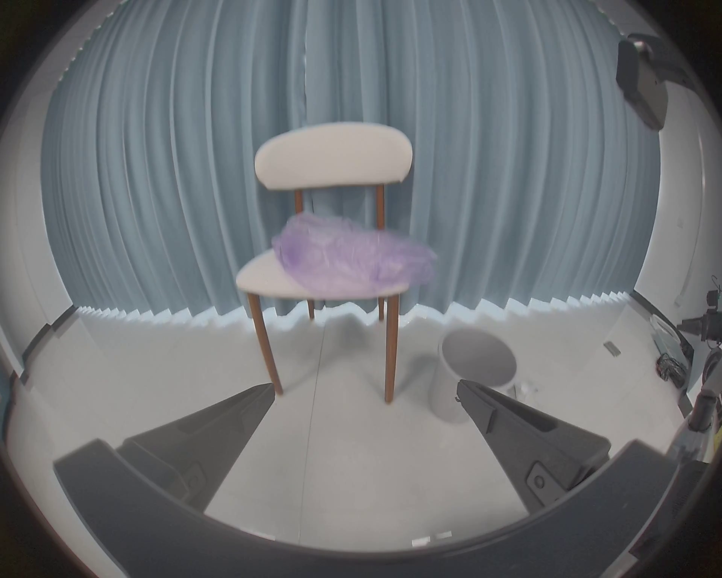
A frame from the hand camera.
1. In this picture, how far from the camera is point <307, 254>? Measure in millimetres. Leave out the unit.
324
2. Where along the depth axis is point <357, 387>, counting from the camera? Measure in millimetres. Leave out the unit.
630
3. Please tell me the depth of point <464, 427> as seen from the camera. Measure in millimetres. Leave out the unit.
476
